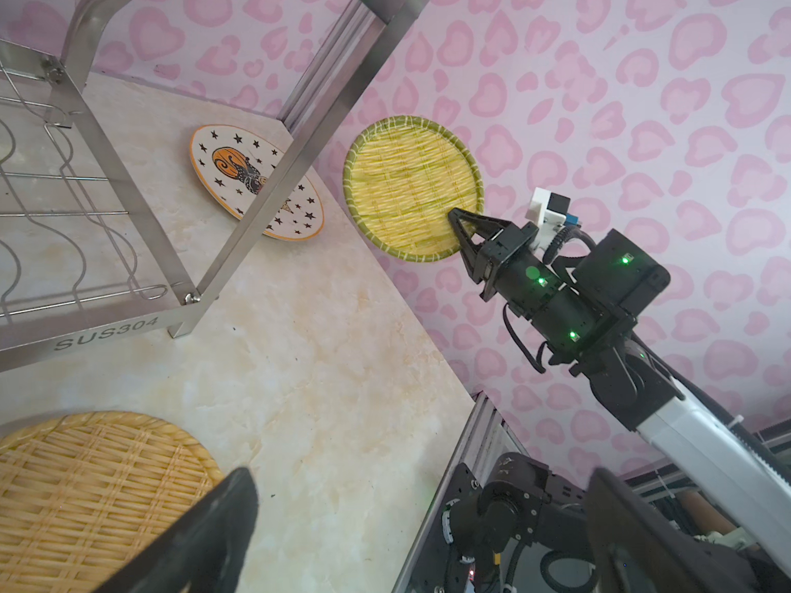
- Moving the dish rack located at (61, 274) horizontally to reach the yellow woven-pattern plate located at (411, 169): right or left?
= right
- The yellow woven-pattern plate located at (411, 169) remains still. In the picture, must the dish rack located at (61, 274) travel down or up to get to it?
= up
- Say the robot moves its gripper 0.19 m forward in the direction it's pointing. Would the fingertips end up past where they'd be level with the yellow woven-pattern plate located at (411, 169)?
= No.
- Moving 0.1 m along the pointing direction, do the gripper's fingertips overshoot the dish rack located at (61, 274)?
= No.
